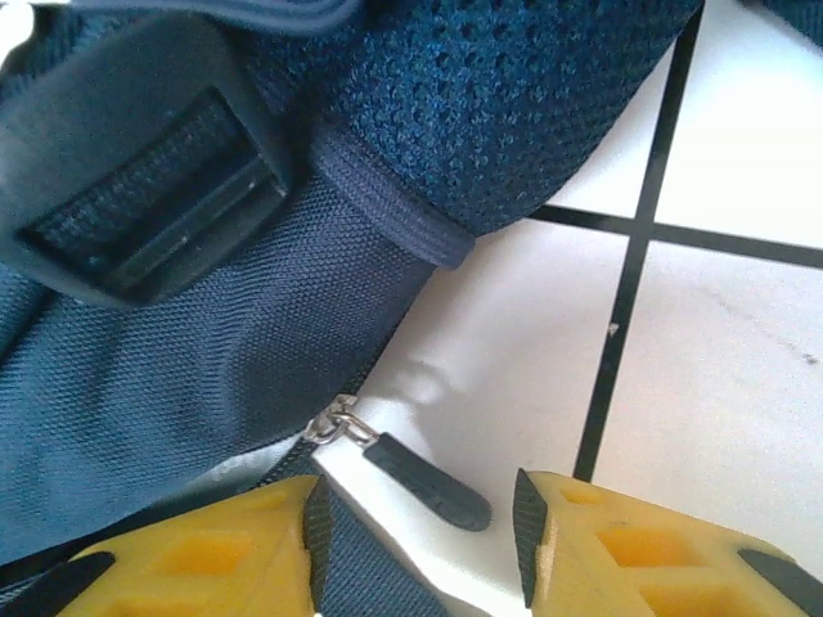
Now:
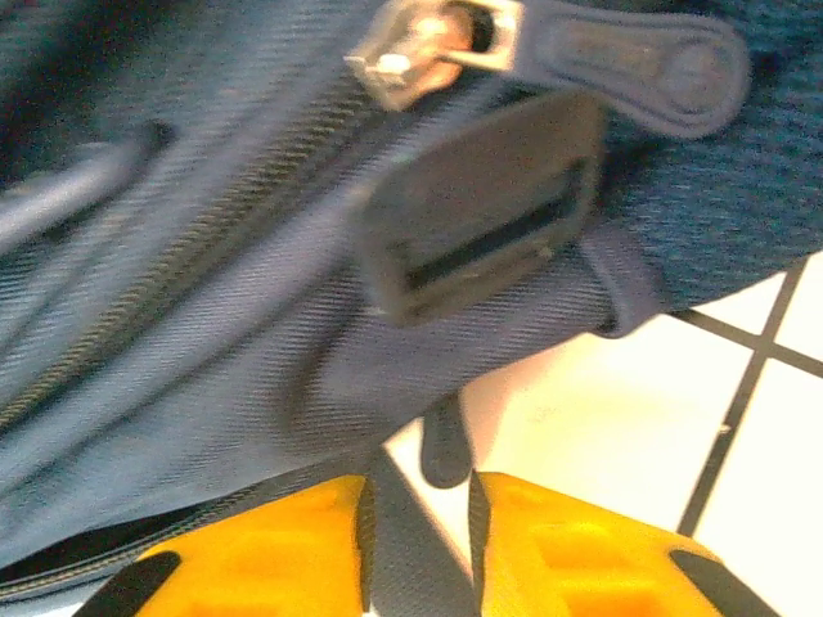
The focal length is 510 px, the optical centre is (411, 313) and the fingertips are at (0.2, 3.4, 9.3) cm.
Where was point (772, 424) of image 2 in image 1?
[662, 313]
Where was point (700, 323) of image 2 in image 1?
[566, 219]
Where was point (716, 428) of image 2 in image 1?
[605, 329]
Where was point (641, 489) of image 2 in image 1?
[538, 412]
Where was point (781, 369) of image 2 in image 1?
[663, 251]
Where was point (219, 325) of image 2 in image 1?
out of view
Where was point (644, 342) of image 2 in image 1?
[512, 252]
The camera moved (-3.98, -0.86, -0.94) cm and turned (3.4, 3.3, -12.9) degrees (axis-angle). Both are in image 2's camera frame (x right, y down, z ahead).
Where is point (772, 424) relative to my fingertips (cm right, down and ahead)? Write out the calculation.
In image 1: (662, 313)
Lens distortion: small
Corrected for the turn = (662, 313) rotated by (-3.4, -3.3, 12.9) degrees = (618, 394)
Disparity in x = 618 - 772 = -154 px
Pixels from centre = 618 - 411 = 207 px
Depth = (focal length * move right - pixels from centre * move ahead) / disparity = (510 * (-3.98) - 207 * (-0.94)) / (-154) = (-2029.8 - (-194.58)) / (-154) = -1835.22 / (-154) = 11.9 cm
Right of the camera = (x - centre x) * depth / focal length = (772 - 411) * 11.9 / 510 = 8.4 cm
Down from the camera = (y - centre y) * depth / focal length = (424 - 313) * 11.9 / 510 = 2.6 cm
Offset = (right, down, depth) - fingertips = (8.4, 2.6, 11.9) - (0.2, 3.4, 9.3) = (8.2, -0.8, 2.6) cm
Would closing now pinch that exact spot? no
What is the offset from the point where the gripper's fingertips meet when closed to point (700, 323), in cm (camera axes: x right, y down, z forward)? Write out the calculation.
In image 1: (566, 219)
Lens distortion: small
Corrected for the turn = (566, 219) rotated by (-3.4, -3.3, 12.9) degrees = (547, 284)
Disparity in x = 547 - 700 = -153 px
Pixels from centre = 547 - 411 = 136 px
Depth = (focal length * move right - pixels from centre * move ahead) / disparity = (510 * (-3.98) - 136 * (-0.94)) / (-153) = (-2029.8 - (-127.84)) / (-153) = -1901.96 / (-153) = 12.4 cm
Right of the camera = (x - centre x) * depth / focal length = (700 - 411) * 12.4 / 510 = 7.0 cm
Down from the camera = (y - centre y) * depth / focal length = (323 - 313) * 12.4 / 510 = 0.2 cm
Offset = (right, down, depth) - fingertips = (7.0, 0.2, 12.4) - (0.2, 3.4, 9.3) = (6.8, -3.2, 3.1) cm
Would closing now pinch that exact spot? no
